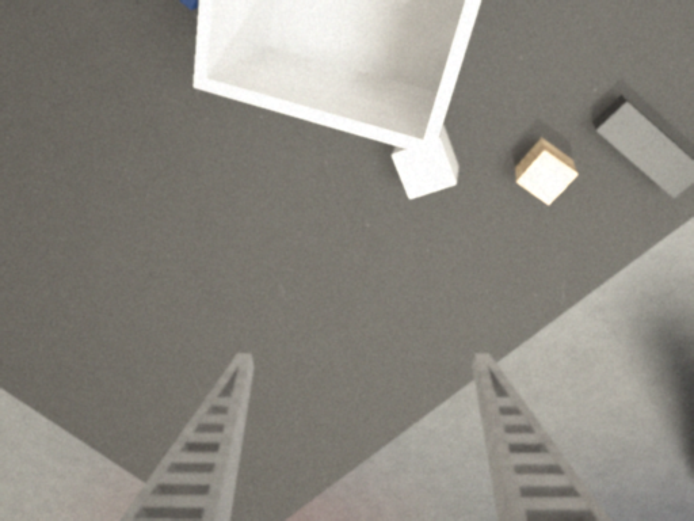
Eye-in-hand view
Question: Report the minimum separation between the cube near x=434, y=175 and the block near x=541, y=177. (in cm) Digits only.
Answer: 4.8

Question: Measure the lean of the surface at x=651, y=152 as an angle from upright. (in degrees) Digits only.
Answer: 90

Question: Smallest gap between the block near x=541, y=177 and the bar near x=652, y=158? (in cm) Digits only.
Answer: 3.2

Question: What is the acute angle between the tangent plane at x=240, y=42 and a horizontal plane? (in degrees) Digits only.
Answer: 90

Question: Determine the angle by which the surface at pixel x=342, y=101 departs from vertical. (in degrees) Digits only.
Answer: 0

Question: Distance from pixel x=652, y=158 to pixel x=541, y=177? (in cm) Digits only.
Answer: 8.4

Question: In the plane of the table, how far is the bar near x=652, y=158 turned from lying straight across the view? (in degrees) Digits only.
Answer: 36

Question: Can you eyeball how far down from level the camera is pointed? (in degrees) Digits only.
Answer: 58

